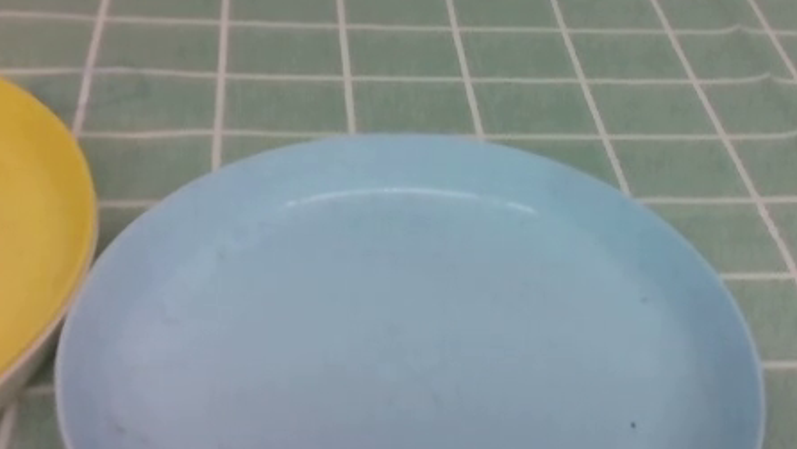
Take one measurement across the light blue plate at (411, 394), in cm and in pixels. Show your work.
True size ≈ 18.3 cm
Edge pixels: (58, 395), (762, 395)
Size in the image = 762 - 58 = 704 px
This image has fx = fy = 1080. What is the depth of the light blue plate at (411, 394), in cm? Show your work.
Depth = focal length * true size / size in the image = 1080 * 18.3 / 704 = 28.1 cm
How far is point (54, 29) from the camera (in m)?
0.406
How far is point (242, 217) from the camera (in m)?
0.338
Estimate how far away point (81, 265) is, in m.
0.302
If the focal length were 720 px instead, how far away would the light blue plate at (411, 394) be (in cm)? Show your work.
Depth = focal length * true size / size in the image = 720 * 18.3 / 704 = 18.7 cm
